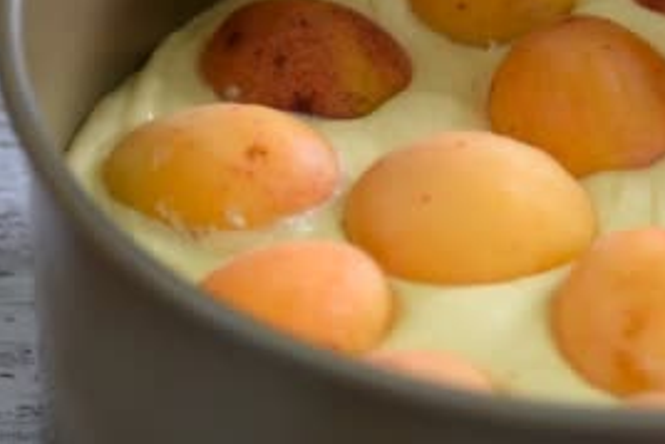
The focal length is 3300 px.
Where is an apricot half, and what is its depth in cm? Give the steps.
Location: (467, 212)
Opposite edges: (346, 209), (591, 212)
Span in pixels = √((591 - 346)² + (212 - 209)²) = 245 px
True span ≈ 4.2 cm
Depth = focal length × true span / span in pixels = 3300 × 4.2 / 245 = 56.6 cm
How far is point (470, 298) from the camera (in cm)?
55.4
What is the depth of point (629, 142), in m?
0.590
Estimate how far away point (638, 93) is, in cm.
59.5
